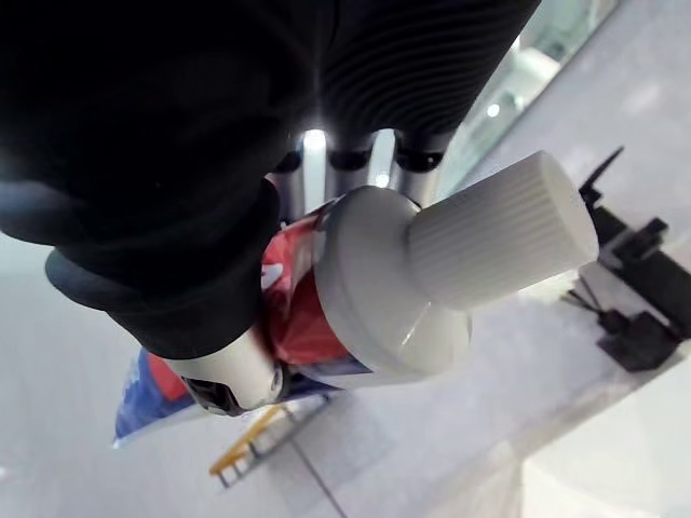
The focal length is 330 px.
**How far does the camera sit from the white ribbed screw cap? [inches]**
2.9

**Does the white ribbed screw cap measure less than 0.5 inches from side to side?**
No

